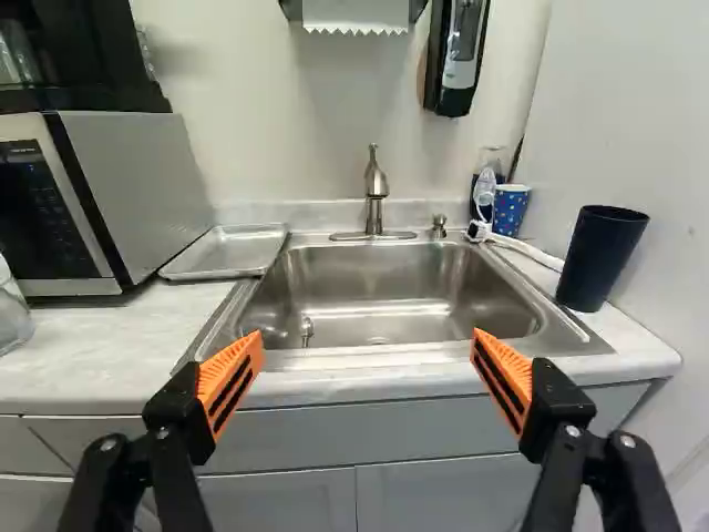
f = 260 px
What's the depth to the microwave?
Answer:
19.9 inches
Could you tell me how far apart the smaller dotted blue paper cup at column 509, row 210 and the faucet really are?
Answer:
14.1 inches
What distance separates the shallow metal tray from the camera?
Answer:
27.2 inches
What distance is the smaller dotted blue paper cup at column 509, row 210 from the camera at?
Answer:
27.8 inches
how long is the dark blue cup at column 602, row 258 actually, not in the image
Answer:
7.3 inches
